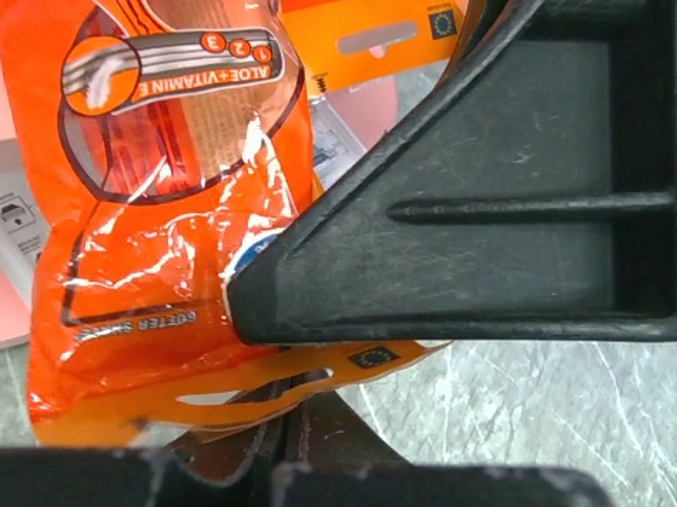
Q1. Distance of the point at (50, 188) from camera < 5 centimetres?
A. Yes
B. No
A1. B

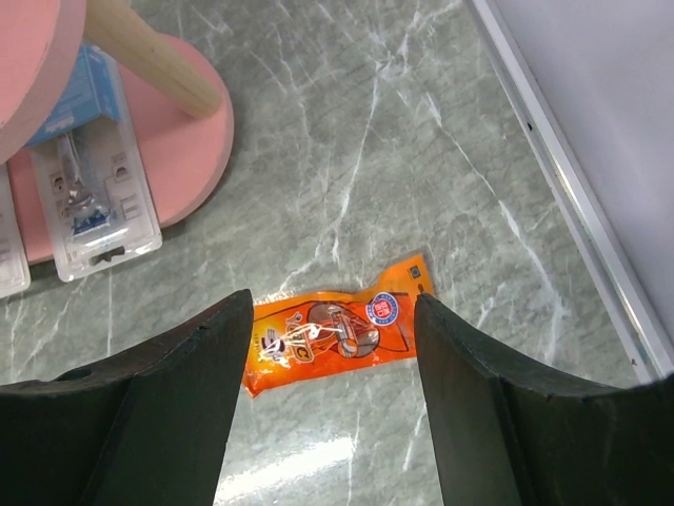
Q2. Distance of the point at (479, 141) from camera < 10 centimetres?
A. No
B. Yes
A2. A

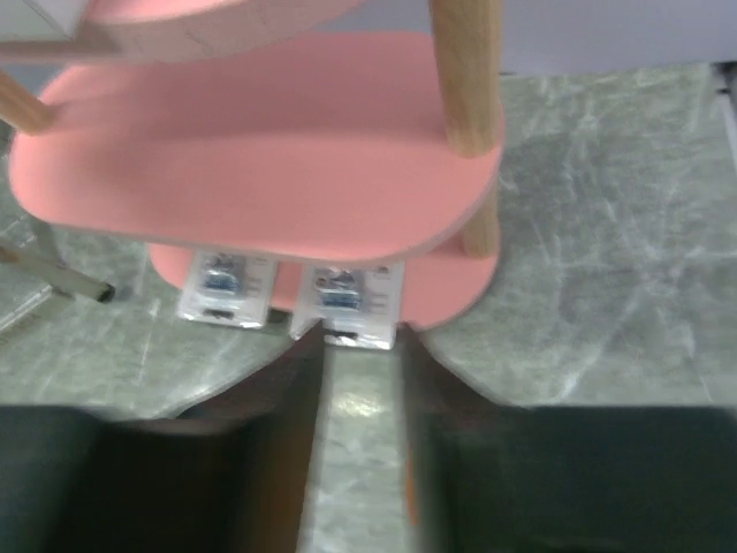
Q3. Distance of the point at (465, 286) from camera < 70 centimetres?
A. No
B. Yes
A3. B

